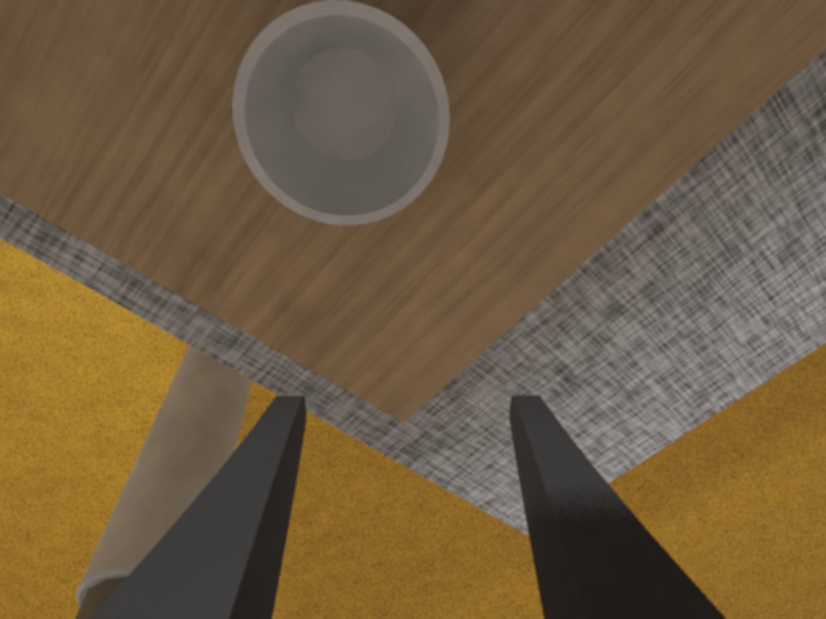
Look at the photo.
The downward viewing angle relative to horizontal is 57 degrees.
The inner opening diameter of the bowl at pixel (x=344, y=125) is 0.076 m.
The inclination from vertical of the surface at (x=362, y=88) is 90 degrees.
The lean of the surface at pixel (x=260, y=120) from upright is 18 degrees.
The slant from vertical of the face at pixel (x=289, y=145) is 30 degrees.
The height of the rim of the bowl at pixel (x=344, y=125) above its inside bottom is 0.037 m.
